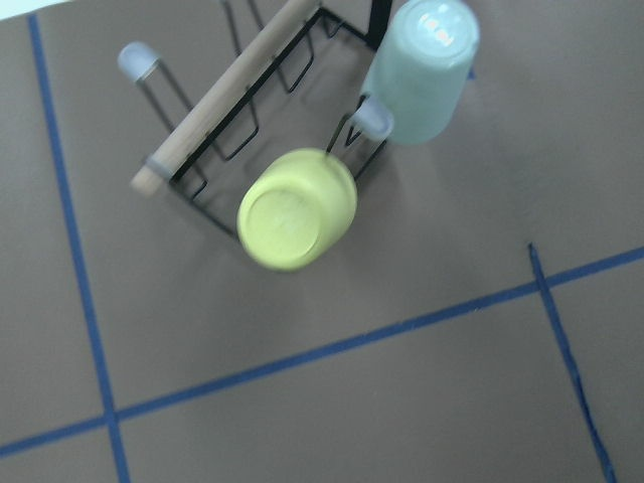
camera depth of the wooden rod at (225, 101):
11 in.
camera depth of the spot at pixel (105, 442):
16 in.
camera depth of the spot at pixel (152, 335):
17 in.
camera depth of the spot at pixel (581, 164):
18 in.
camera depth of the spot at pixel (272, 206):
11 in.
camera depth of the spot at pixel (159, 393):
16 in.
